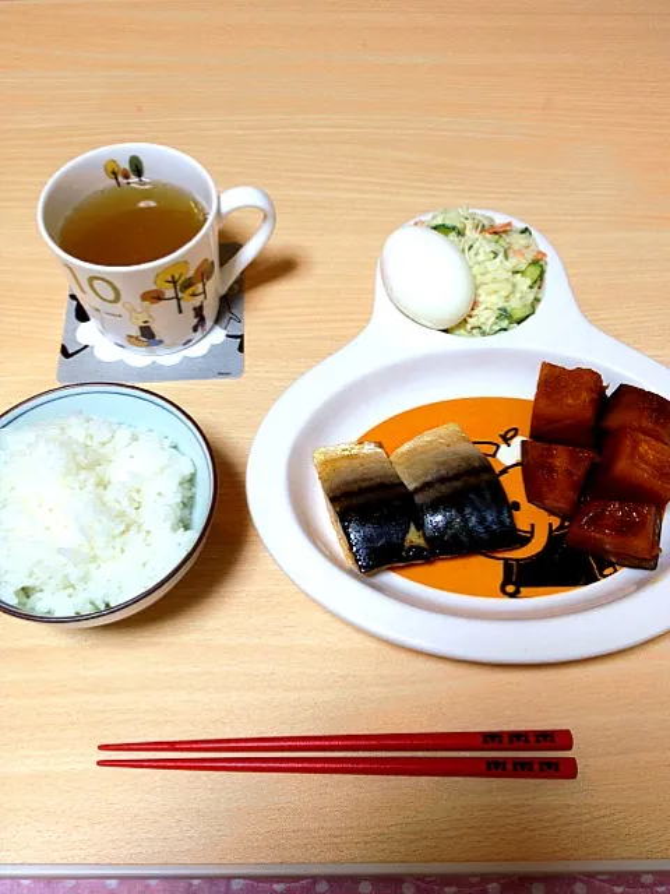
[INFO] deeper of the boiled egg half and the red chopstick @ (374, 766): the boiled egg half
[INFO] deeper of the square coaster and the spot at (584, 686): the square coaster
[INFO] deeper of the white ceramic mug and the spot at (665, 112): the spot at (665, 112)
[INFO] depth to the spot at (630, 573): 53.9 cm
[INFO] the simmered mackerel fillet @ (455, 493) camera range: 54.4 cm
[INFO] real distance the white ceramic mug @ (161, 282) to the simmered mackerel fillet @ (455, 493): 16.8 cm
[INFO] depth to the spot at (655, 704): 50.7 cm
